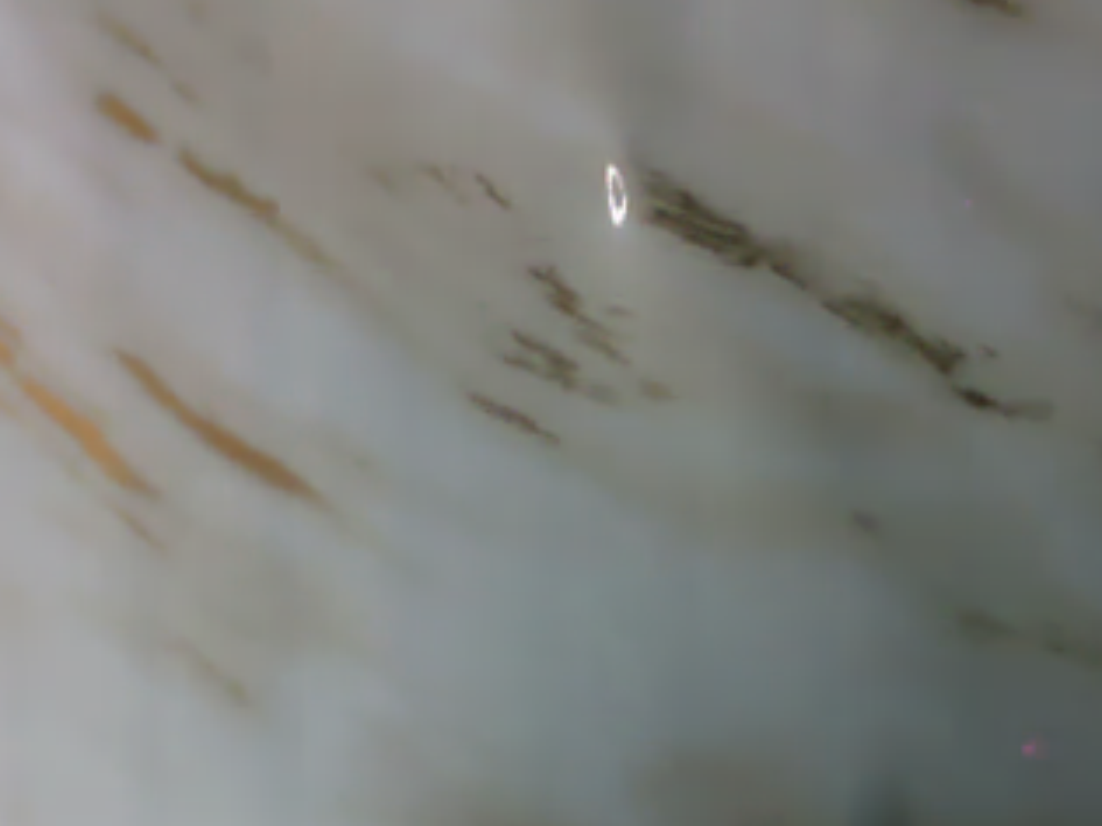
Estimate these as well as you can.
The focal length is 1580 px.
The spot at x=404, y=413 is 0 mm above the tabletop.
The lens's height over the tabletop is 456 mm.
